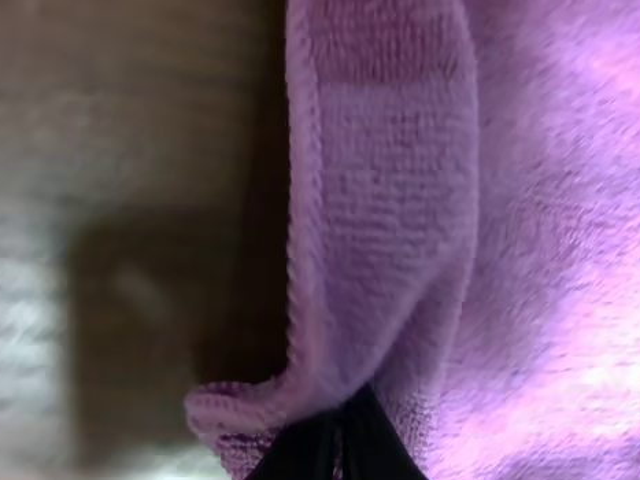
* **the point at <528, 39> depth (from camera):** 9.1 cm
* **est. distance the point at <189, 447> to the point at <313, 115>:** 7.1 cm
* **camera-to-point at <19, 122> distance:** 7.2 cm
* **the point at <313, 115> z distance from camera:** 8.1 cm
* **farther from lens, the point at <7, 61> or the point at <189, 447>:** The point at <189, 447>
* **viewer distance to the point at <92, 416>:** 8.5 cm
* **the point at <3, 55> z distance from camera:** 6.9 cm
